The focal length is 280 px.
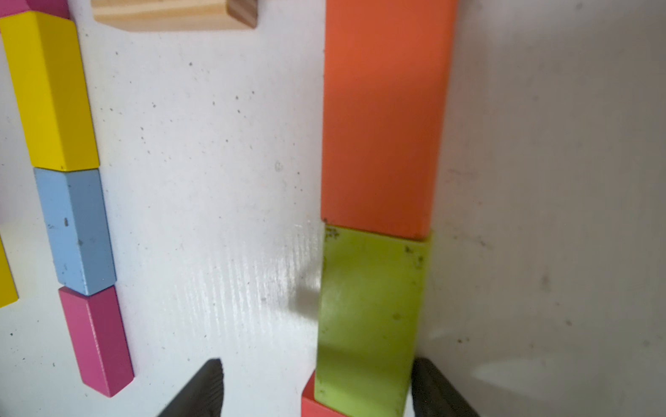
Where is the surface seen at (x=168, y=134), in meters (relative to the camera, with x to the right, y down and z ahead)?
(-0.068, -0.028, 0.113)

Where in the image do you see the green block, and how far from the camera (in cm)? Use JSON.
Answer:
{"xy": [371, 318], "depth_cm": 8.4}

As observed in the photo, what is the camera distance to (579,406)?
0.09 meters

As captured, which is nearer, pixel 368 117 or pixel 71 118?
pixel 368 117

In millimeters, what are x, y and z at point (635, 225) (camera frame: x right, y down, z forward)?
(72, 4, 73)

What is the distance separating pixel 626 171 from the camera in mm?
72

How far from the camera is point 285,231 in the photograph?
0.10 m

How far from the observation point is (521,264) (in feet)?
0.27

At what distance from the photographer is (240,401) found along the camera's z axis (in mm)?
133

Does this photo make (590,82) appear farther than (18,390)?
No

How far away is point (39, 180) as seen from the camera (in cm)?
12.9

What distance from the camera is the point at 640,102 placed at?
6.8cm

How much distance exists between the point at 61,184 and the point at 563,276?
0.640 ft

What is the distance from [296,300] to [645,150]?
0.10 m

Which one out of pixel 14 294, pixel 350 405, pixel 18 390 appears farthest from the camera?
pixel 18 390

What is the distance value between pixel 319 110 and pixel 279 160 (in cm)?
2.1

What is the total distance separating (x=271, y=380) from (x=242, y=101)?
0.361ft

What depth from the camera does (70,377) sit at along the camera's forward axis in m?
0.19
